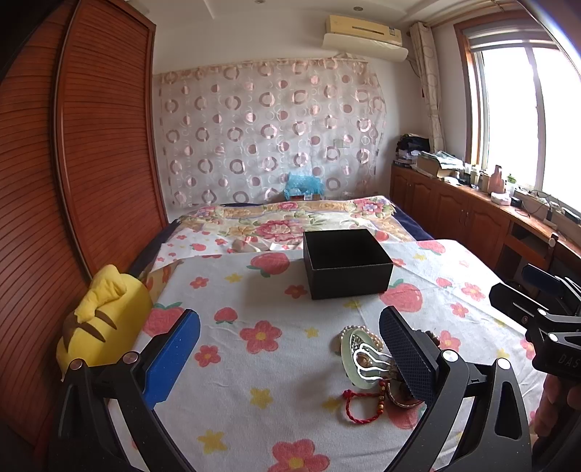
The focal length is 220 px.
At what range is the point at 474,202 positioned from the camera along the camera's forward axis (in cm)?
111.5

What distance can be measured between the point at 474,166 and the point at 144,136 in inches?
97.75

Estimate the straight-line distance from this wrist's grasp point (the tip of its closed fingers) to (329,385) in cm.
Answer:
14.9

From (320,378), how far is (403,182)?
7.356 feet

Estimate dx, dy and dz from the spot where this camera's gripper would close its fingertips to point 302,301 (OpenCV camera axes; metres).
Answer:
(0.019, 0.049, 0.207)

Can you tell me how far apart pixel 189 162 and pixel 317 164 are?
4.229 ft

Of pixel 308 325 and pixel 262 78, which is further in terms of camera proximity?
pixel 262 78

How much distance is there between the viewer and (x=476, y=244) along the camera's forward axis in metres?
1.134

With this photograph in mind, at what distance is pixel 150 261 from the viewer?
82.5 cm

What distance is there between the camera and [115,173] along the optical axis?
0.735 meters

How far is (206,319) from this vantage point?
304mm

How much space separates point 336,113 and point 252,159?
0.950 m

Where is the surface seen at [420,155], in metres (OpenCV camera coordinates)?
(1.175, -0.822, 1.643)

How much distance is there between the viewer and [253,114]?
1.823 meters

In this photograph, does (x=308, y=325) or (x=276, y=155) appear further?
(x=276, y=155)

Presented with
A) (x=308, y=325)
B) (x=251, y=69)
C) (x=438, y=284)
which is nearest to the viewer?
(x=308, y=325)

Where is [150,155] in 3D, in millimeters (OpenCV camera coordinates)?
(-810, -528, 1034)

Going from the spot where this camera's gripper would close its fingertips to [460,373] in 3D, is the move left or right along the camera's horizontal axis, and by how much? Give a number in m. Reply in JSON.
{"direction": "right", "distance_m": 0.057}

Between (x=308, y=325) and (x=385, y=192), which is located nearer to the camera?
(x=308, y=325)

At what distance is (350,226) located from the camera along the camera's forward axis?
4.092 ft

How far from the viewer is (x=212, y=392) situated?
0.201m

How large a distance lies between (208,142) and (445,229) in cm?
224.6

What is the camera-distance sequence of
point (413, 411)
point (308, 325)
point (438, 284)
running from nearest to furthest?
point (413, 411)
point (308, 325)
point (438, 284)

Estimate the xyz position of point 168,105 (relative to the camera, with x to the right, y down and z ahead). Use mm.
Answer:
(-1207, -1404, 1638)

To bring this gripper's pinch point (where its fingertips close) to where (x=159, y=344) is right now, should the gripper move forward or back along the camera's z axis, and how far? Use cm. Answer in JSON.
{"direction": "back", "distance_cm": 5.8}

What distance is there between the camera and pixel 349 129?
1944 mm

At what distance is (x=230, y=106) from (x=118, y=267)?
68.55 inches
